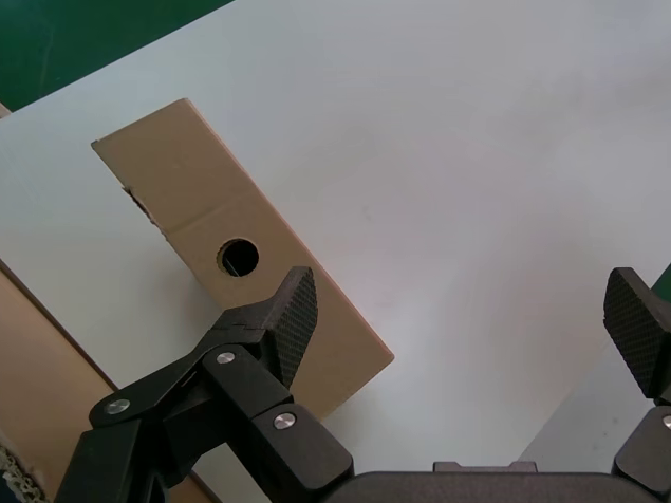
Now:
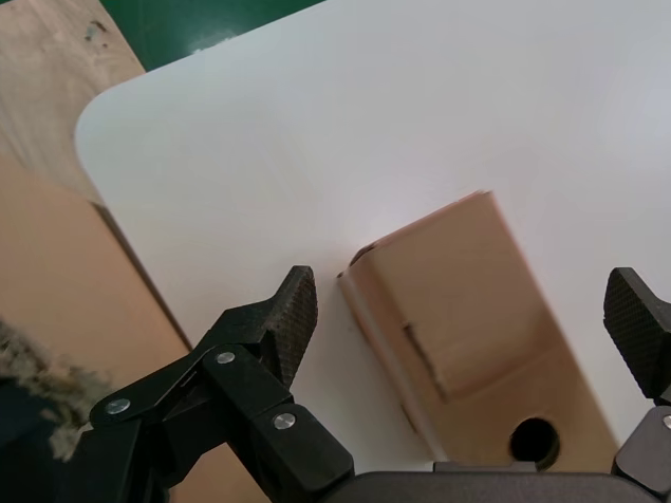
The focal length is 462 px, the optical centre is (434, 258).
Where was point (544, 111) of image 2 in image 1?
[360, 97]
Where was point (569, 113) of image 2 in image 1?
[382, 96]
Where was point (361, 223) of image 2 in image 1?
hidden
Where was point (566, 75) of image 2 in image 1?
[374, 66]
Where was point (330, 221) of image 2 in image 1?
hidden
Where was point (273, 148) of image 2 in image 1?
hidden
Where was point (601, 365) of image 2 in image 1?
[458, 298]
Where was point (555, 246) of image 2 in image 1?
[393, 205]
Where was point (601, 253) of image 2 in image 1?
[437, 204]
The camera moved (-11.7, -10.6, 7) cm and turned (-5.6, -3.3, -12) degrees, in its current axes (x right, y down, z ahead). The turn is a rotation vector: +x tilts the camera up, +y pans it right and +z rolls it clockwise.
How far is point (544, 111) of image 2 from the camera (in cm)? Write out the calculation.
Match in image 1: (360, 97)
Lens distortion: small
Corrected for the turn = (360, 97) rotated by (5.6, 3.3, 12) degrees = (425, 36)
Parallax in x = 425 - 544 = -119 px
Pixels from centre = 425 - 434 = -9 px
Depth = (focal length · move right - pixels from centre · move ahead) / parallax = (462 · (-11.7) - (-9) · 7) / (-119) = (-5405.4 - (-63)) / (-119) = -5342.4 / (-119) = 44.9 cm
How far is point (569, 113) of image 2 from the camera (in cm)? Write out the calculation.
Match in image 1: (382, 96)
Lens distortion: small
Corrected for the turn = (382, 96) rotated by (5.6, 3.3, 12) degrees = (448, 39)
Parallax in x = 448 - 569 = -121 px
Pixels from centre = 448 - 434 = 14 px
Depth = (focal length · move right - pixels from centre · move ahead) / parallax = (462 · (-11.7) - 14 · 7) / (-121) = (-5405.4 - 98) / (-121) = -5503.4 / (-121) = 45.5 cm
